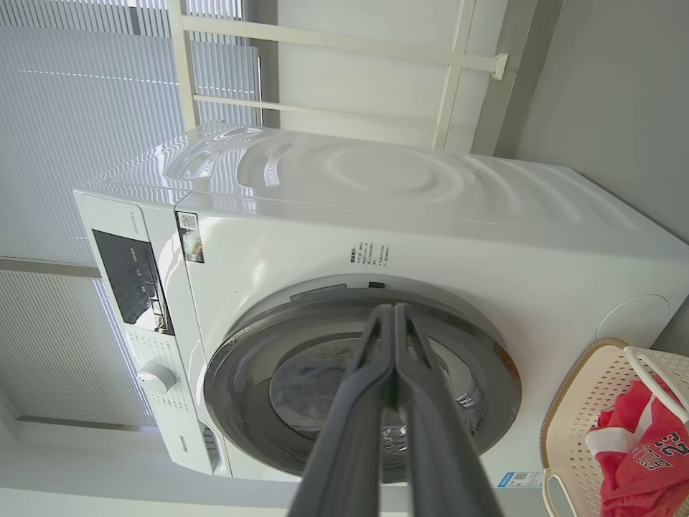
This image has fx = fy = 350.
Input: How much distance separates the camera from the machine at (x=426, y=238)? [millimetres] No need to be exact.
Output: 403 mm or so.
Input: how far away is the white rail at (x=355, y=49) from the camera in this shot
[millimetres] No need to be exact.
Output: Roughly 995 mm.
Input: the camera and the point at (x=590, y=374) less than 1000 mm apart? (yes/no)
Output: Yes
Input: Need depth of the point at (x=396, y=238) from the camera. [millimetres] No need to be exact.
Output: Depth: 406 mm.
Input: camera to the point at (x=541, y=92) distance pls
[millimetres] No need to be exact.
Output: Around 917 mm.
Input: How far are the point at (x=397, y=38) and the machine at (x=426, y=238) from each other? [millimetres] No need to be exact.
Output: It's about 897 mm.
